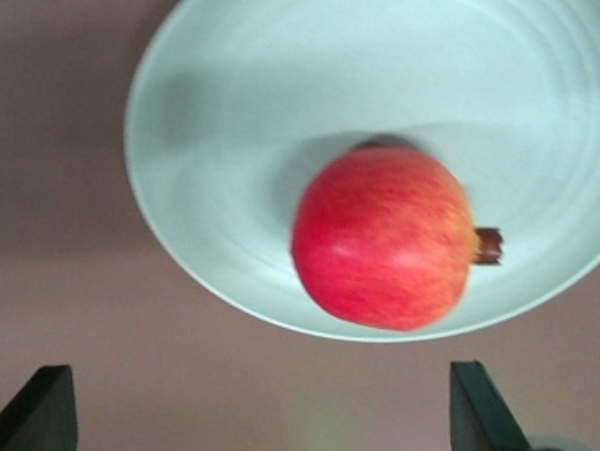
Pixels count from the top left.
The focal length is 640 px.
Relative to the gripper, the red fruit is on the right.
Relative to the gripper, the plate at x=444, y=30 is on the right.
